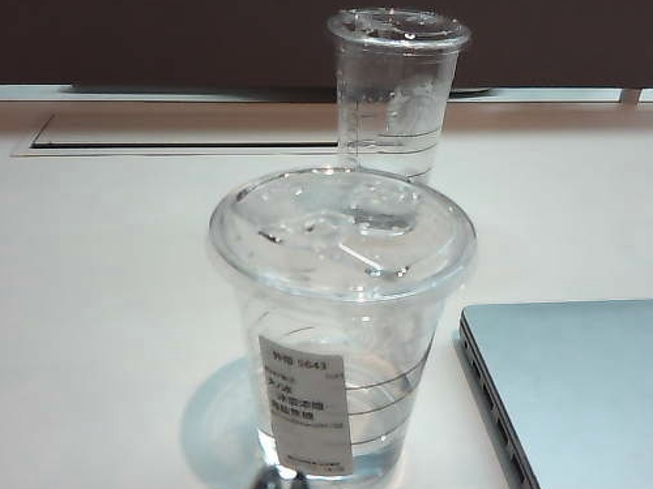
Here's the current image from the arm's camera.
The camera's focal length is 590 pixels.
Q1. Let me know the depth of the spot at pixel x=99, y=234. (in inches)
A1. 17.5

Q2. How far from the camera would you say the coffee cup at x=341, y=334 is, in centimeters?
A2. 18.7

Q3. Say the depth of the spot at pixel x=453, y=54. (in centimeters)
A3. 37.9

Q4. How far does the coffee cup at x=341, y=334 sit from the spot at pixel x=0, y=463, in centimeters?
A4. 18.6

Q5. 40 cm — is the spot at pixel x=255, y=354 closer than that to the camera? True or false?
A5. True.

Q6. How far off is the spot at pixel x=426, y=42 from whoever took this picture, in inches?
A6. 14.4

